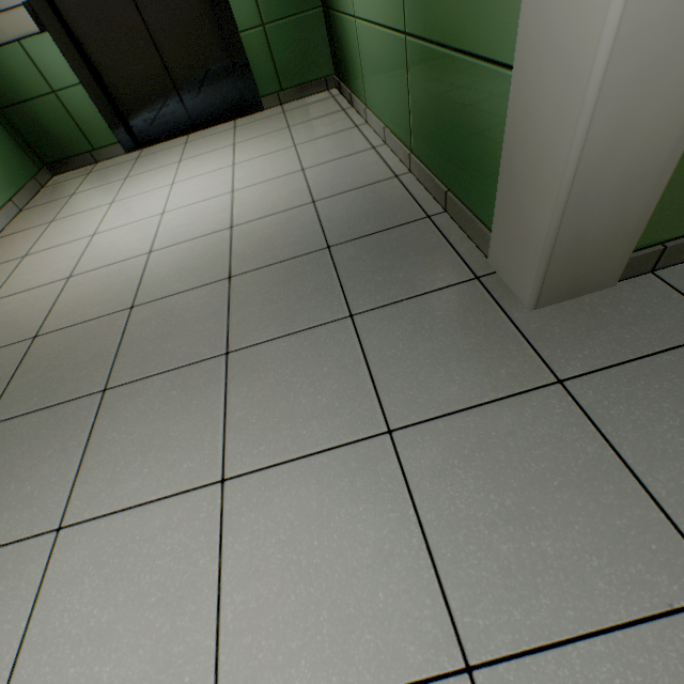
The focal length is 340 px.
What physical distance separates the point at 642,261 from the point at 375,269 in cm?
90

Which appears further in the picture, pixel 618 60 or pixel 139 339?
pixel 139 339

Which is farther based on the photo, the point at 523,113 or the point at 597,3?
the point at 523,113

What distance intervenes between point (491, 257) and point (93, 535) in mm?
1573

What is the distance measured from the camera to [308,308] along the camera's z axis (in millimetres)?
1395

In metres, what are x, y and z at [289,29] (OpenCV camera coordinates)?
(-0.49, -2.87, 3.14)

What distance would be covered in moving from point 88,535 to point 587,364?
1.50 meters

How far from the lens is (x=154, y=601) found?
0.82 metres

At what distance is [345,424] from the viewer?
40.1 inches

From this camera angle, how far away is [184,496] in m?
0.98

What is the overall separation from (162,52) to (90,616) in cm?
420

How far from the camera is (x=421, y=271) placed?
4.57ft

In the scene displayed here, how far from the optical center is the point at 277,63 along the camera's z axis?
3.29 meters

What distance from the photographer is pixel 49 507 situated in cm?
105

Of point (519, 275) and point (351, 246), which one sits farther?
point (351, 246)

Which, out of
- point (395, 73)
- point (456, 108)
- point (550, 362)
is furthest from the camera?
point (395, 73)

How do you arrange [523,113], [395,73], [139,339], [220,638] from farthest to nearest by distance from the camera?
1. [395,73]
2. [139,339]
3. [523,113]
4. [220,638]

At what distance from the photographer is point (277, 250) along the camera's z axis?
173 cm

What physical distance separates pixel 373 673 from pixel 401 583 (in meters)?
0.16

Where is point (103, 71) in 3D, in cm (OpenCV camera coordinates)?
(-221, -251, 316)

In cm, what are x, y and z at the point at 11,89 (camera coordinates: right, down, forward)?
(-295, -225, 305)

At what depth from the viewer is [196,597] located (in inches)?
31.9

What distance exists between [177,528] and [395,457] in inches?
24.4
